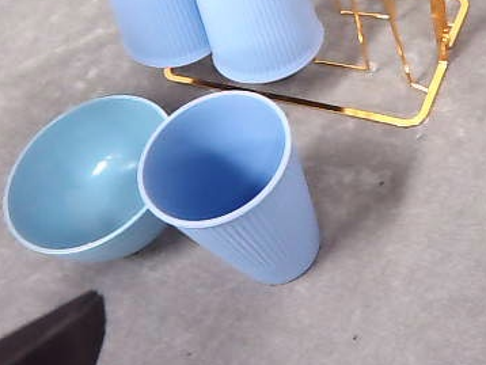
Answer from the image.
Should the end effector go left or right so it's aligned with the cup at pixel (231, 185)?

Left

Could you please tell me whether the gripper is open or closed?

Can't tell; only one dark tip is visible

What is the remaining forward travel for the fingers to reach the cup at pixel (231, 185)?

23.8 cm

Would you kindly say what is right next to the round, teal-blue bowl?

A light blue ribbed cup

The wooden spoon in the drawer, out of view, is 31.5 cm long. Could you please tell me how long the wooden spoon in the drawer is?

31.5 cm

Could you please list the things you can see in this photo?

There are three blue ribbed cups, a teal-blue bowl, a gold wire rack and a dark object at the lower left edge, on a grey surface.

